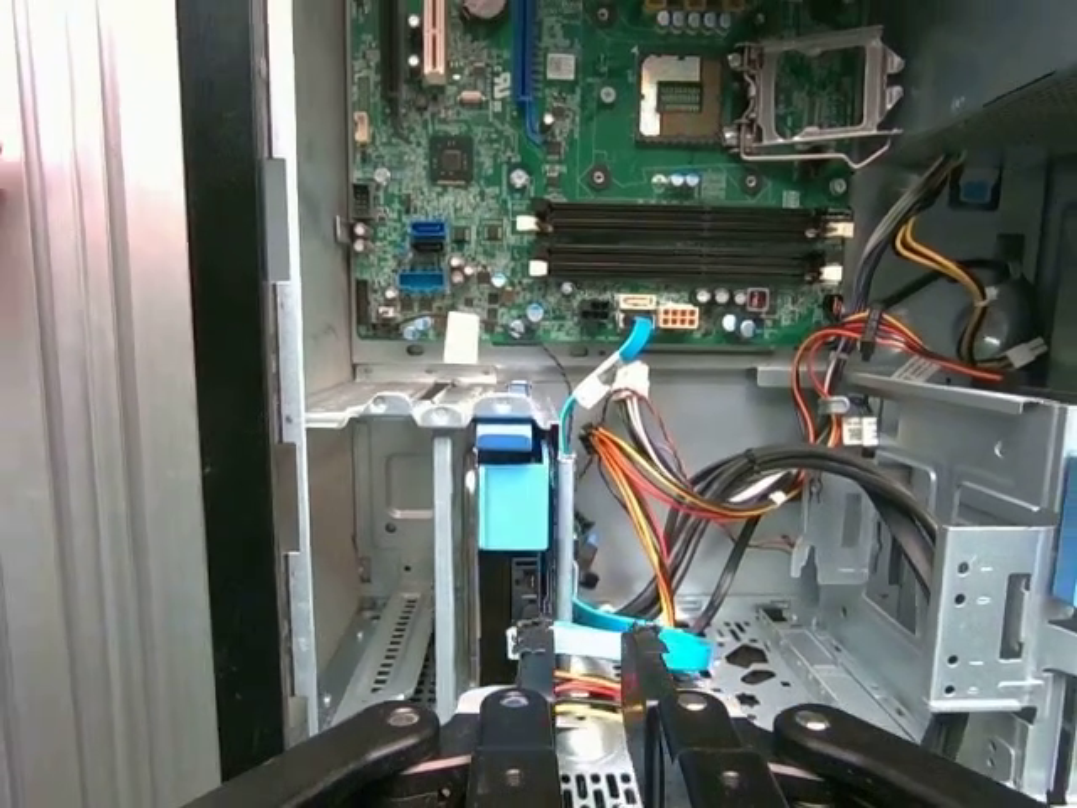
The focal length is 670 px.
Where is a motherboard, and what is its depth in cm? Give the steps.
Pixel: (559, 184)
Edges: (354, 175), (848, 175)
Size in pixels = 848 - 354 = 494 px
Real size ≈ 24.4 cm
Distance = focal length * real size / size in pixels = 670 * 24.4 / 494 = 33.1 cm
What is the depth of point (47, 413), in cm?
35.0
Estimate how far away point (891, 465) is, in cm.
29.3
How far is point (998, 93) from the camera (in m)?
0.241
